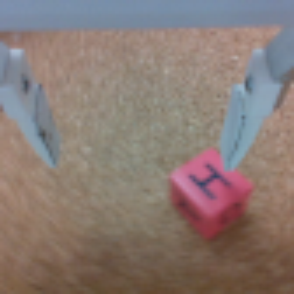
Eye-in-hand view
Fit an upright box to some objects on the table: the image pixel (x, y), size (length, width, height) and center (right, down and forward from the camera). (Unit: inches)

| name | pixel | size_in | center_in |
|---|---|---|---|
| red letter cube | [204, 190] | [1.5, 1.3, 1.5] | [1.5, 1.2, 9.0] |

